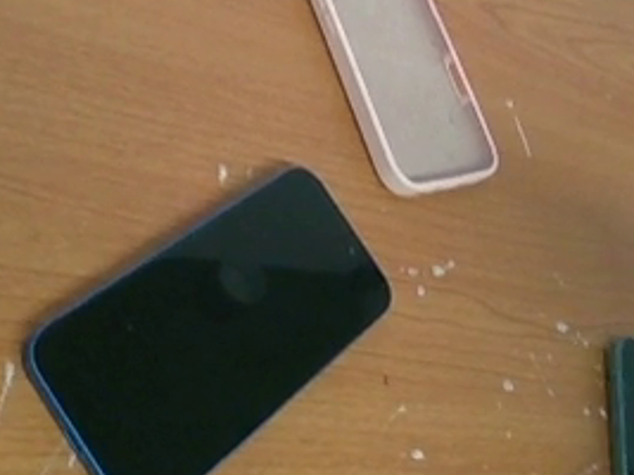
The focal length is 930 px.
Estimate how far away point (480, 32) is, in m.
0.525
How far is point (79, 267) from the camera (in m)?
0.317
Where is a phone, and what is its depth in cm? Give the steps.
Position in the image: (179, 355)
Edge pixels: (154, 254), (267, 418)
Size in the image = sqrt((267 - 154)^2 + (418 - 254)^2) = 199 px
Actual size ≈ 7.0 cm
Depth = focal length * actual size / size in the image = 930 * 7.0 / 199 = 32.7 cm
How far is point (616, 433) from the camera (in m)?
0.439
